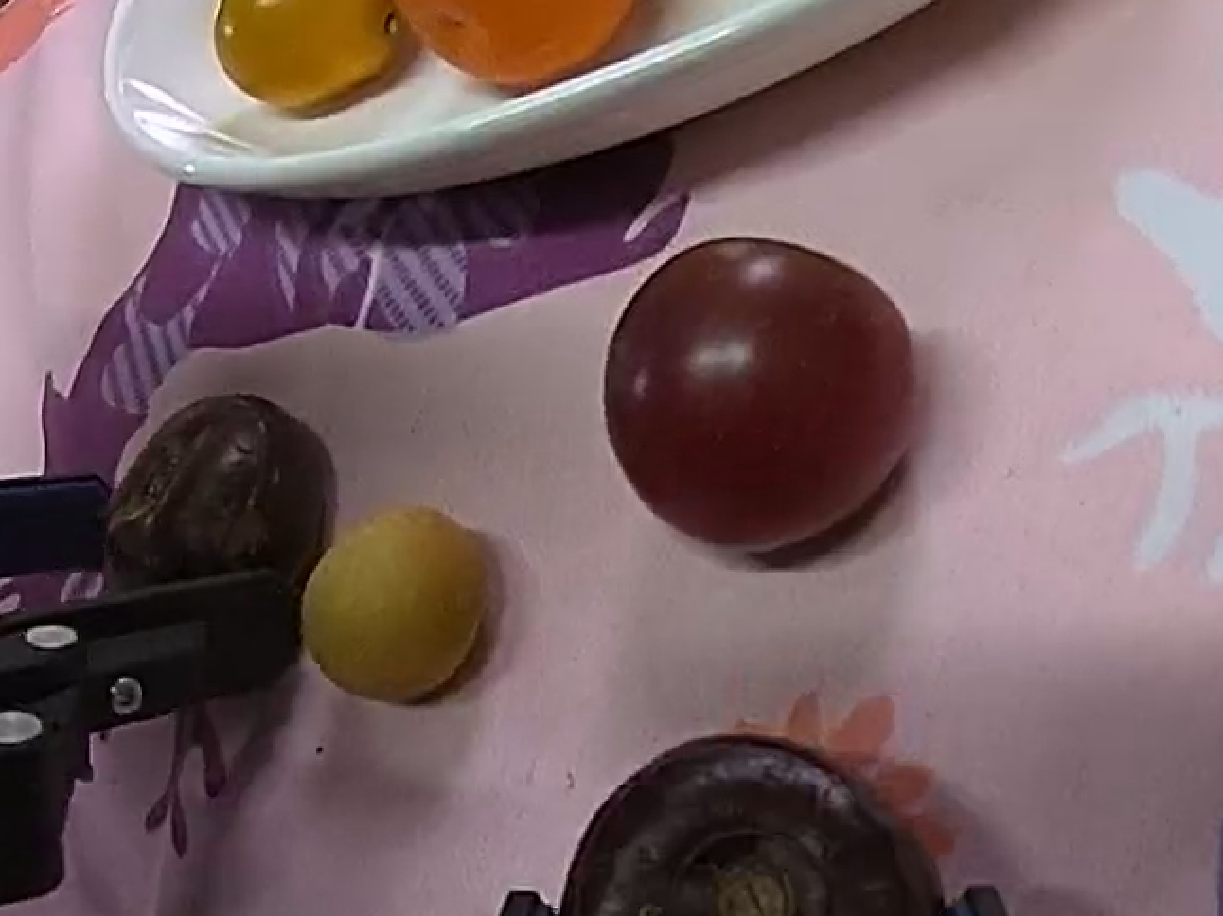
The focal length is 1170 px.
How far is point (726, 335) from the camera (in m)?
0.137
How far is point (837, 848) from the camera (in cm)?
11.5
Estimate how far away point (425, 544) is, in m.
0.158
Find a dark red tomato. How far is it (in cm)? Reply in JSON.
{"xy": [758, 369], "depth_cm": 13.6}
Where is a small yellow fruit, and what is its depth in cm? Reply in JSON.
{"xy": [400, 593], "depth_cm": 15.5}
